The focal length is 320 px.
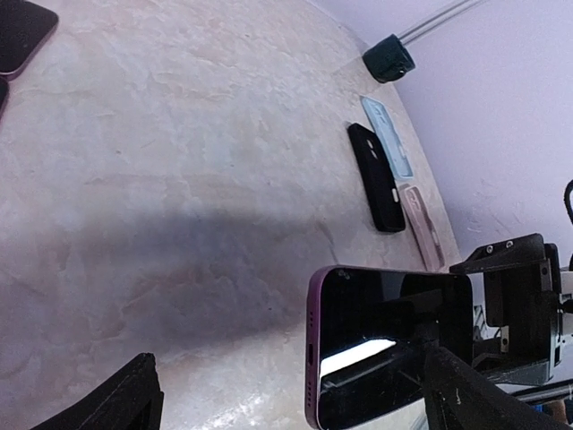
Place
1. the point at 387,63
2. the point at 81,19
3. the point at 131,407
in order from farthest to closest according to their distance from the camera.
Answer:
the point at 387,63 → the point at 81,19 → the point at 131,407

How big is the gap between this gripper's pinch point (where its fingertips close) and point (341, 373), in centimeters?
2.9

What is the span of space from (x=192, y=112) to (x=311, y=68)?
0.240 metres

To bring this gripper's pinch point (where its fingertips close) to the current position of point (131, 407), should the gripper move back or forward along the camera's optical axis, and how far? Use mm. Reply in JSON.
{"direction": "back", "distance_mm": 19}

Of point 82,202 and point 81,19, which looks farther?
point 81,19

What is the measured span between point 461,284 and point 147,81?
262 mm

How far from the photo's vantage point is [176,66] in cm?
22.9

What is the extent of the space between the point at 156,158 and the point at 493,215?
734 mm

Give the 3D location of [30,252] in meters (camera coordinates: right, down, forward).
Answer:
(-0.126, 0.018, 0.119)

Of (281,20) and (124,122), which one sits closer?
(124,122)

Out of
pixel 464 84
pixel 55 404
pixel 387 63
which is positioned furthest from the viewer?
pixel 464 84

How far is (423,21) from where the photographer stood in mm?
697

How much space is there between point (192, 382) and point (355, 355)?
9.8 cm

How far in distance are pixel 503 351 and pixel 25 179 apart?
1.172 feet

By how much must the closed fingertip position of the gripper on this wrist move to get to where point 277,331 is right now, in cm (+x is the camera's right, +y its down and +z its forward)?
(-0.9, 3.1, 11.9)

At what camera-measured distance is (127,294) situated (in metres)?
0.150

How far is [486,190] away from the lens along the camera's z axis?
2.145 ft

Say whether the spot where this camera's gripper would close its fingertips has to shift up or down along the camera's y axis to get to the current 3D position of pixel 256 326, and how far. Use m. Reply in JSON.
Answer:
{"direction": "down", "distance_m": 0.024}

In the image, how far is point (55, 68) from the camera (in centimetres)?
15.0

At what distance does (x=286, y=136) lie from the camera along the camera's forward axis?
30.2 centimetres

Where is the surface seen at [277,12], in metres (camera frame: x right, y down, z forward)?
(-0.016, -0.301, 0.402)

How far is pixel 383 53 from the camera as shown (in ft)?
1.885

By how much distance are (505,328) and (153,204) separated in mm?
285

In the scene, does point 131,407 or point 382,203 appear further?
point 382,203

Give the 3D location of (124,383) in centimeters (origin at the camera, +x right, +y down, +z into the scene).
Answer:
(-4.7, 4.8, 7.3)

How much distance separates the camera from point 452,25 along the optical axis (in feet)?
2.187

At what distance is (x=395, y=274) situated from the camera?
0.141 meters
